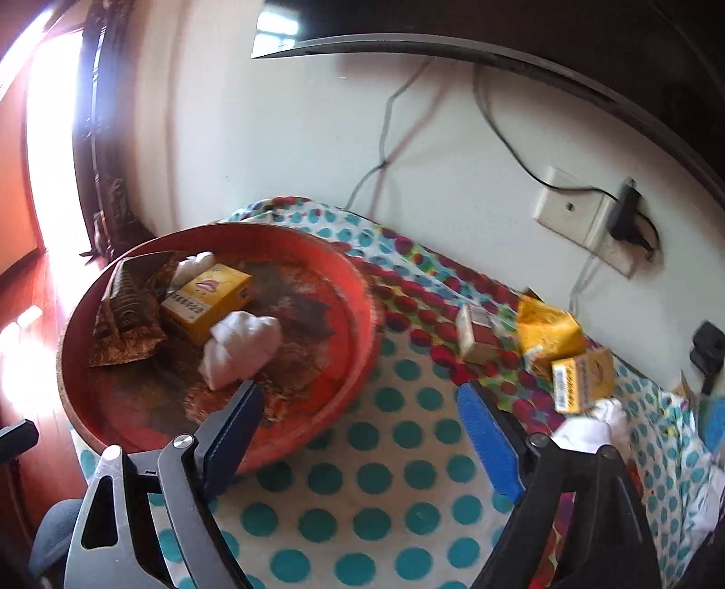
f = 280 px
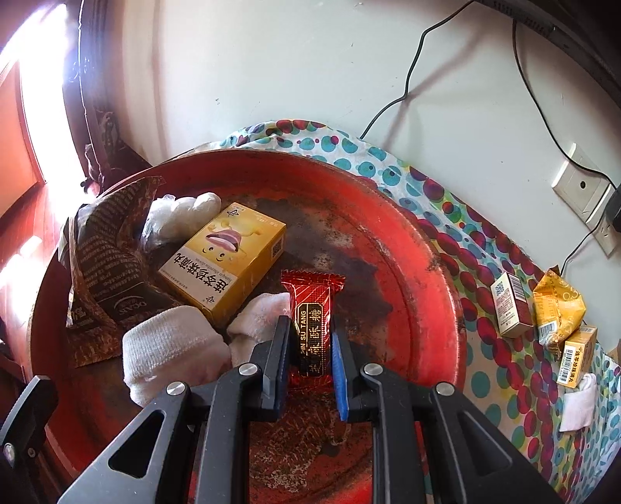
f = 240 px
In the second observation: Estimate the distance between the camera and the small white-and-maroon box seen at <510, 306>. It's about 16.8 cm away.
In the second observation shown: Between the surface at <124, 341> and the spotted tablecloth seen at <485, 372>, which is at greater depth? The spotted tablecloth seen at <485, 372> is the more distant one.
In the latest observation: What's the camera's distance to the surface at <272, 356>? It's roughly 8.8 cm from the lens.
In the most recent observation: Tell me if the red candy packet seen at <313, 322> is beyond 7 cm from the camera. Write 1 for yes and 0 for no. 1
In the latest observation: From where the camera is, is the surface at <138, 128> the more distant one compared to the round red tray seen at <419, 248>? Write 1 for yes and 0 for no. 1
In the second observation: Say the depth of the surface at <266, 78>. It's about 38.9 cm away.
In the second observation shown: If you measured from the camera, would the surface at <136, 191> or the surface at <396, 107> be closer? That would be the surface at <136, 191>.
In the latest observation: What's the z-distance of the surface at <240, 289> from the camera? Roughly 14.5 cm.
